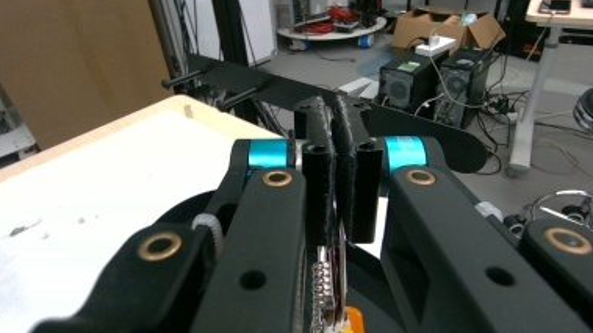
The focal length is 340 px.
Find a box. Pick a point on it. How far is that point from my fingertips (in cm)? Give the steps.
Where the fingertips would meet: pixel (328, 164), depth ≈ 11.2 cm
Box: pixel (424, 21), depth ≈ 236.4 cm
Forward = object depth − fingertip depth = 236.4 − 11.2 = 225.2 cm
Right of the fingertips ≈ 84.8 cm
Down from the fingertips ≈ -87.0 cm
Distance = √(forward² + right² + down²) = √(225.2² + 84.8² + (-87.0)²) = 255.9 cm
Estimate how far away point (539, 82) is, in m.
1.427
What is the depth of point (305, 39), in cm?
280.1
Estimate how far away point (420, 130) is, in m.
0.188
